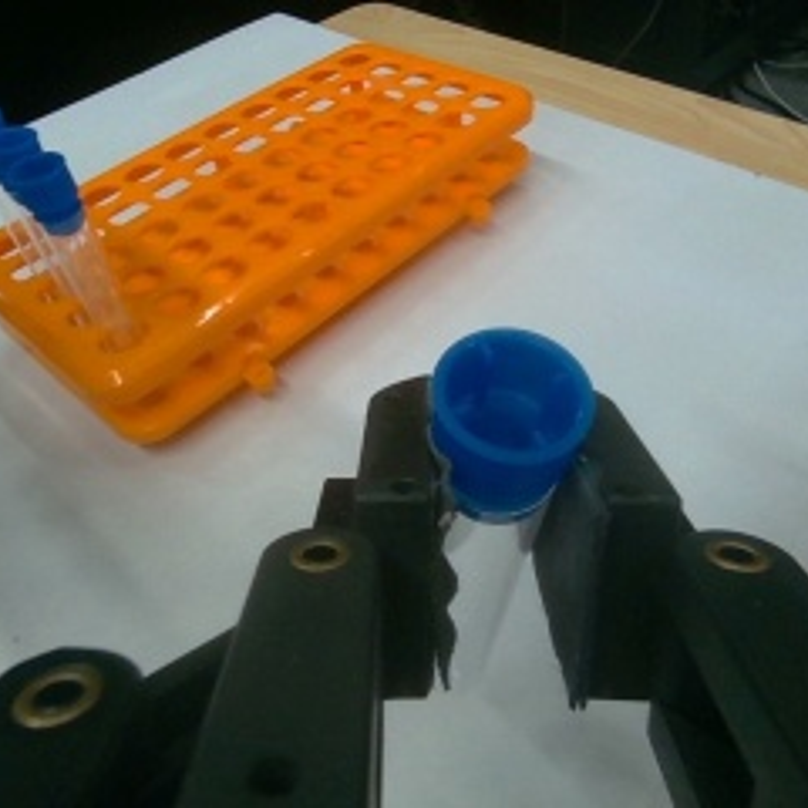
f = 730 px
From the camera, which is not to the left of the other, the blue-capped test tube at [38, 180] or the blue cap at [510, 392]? The blue cap.
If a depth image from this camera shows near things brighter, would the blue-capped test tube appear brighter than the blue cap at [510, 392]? No.
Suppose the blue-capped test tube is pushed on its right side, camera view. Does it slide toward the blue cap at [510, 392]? No.
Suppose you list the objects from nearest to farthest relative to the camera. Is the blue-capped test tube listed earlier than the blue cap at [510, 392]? No.
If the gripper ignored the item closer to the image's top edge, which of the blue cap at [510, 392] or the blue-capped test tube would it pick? The blue cap.
